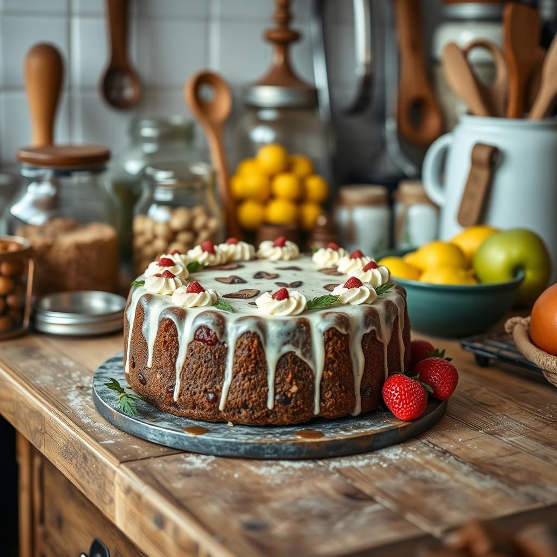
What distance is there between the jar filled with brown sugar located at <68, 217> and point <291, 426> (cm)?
46 cm
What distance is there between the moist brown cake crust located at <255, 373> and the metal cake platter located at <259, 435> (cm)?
5 cm
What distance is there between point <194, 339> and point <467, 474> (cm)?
25 cm
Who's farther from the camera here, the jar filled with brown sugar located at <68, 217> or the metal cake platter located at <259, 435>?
the jar filled with brown sugar
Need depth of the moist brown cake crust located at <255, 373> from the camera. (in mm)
1036 mm
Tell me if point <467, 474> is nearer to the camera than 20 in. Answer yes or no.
no
